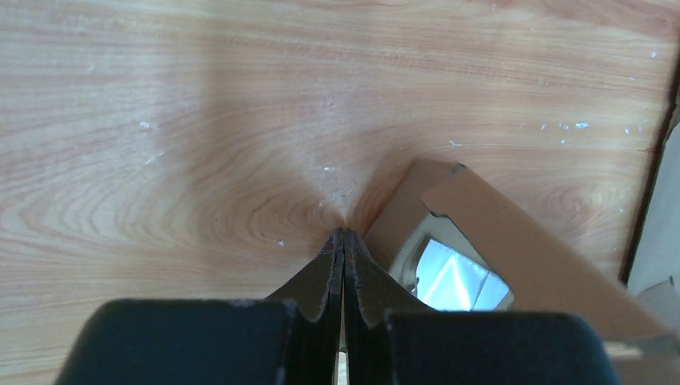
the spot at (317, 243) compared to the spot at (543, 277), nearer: the spot at (543, 277)
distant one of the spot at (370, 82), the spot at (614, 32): the spot at (614, 32)
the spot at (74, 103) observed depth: 10.5 centimeters
